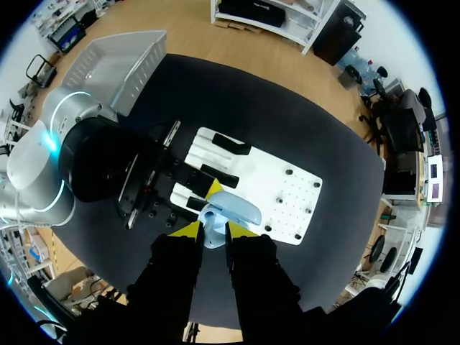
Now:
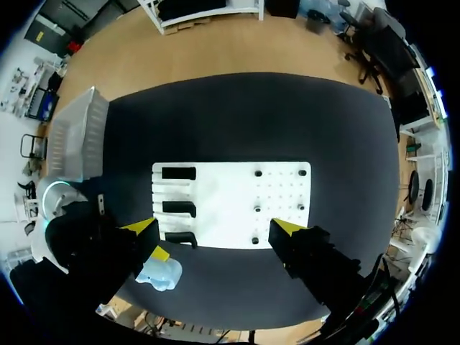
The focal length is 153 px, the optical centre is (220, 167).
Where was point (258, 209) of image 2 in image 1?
[280, 201]
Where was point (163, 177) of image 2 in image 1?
[212, 142]
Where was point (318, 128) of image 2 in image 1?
[334, 158]
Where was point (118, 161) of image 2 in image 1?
[157, 109]
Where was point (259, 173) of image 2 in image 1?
[290, 172]
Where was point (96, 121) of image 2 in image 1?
[150, 62]
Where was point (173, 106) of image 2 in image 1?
[236, 88]
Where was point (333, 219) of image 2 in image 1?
[324, 231]
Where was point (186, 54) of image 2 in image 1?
[225, 50]
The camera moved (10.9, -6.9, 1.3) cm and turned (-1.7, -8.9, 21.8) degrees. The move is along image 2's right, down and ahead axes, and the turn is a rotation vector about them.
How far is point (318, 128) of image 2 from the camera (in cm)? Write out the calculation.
In image 1: (334, 158)
Lens distortion: too large to triangulate
Depth: about 24.3 cm
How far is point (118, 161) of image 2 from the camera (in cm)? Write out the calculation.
In image 1: (157, 109)
Lens distortion: too large to triangulate
Depth: about 30.0 cm
